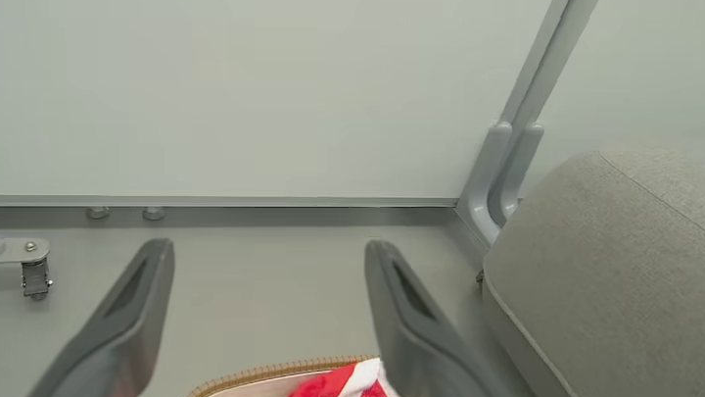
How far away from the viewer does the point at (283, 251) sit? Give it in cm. 88.0 centimetres.
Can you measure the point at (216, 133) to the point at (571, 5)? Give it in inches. 23.5 inches.
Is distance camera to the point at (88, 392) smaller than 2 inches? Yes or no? No.
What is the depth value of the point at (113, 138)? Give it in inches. 27.8 inches.
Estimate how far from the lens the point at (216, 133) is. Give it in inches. 30.1 inches.
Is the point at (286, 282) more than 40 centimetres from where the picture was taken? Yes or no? Yes.
